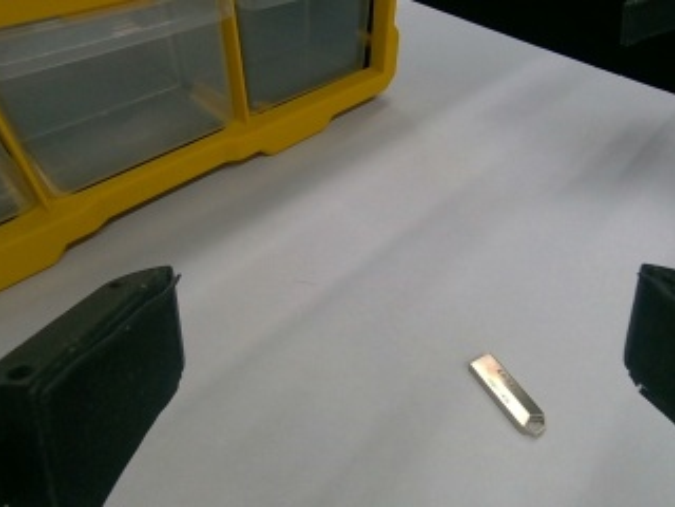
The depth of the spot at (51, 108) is 21 centimeters.
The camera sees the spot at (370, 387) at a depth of 19 centimeters.
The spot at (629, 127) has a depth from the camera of 35 centimeters.
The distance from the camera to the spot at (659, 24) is 26 centimeters.
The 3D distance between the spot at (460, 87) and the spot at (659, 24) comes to 15 centimeters.
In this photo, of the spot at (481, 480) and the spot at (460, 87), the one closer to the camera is the spot at (481, 480).
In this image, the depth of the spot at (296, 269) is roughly 24 centimeters.
